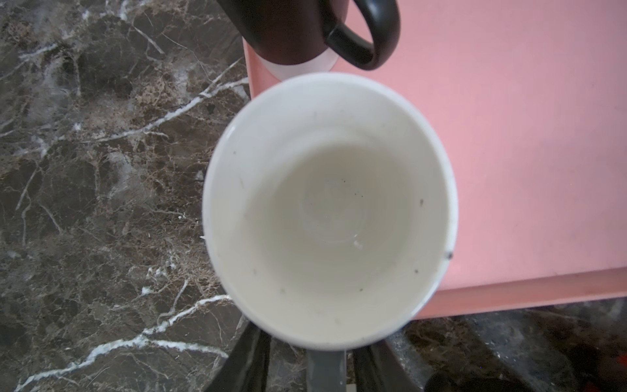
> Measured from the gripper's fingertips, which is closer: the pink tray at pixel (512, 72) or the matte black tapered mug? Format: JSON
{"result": "matte black tapered mug"}
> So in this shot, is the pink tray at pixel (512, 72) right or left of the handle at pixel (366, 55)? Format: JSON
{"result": "right"}
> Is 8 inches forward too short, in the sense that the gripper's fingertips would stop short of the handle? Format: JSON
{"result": false}
